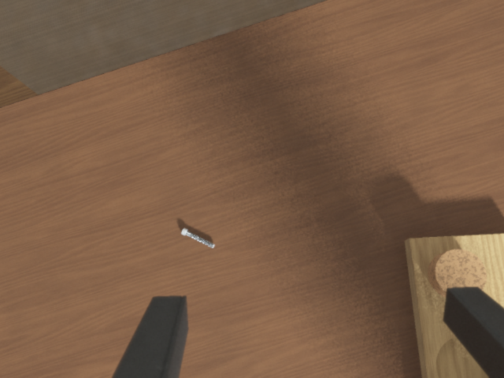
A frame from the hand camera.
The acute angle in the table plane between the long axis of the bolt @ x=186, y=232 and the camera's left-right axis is 27°.
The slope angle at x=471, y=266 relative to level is 0°.
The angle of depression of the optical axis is 74°.
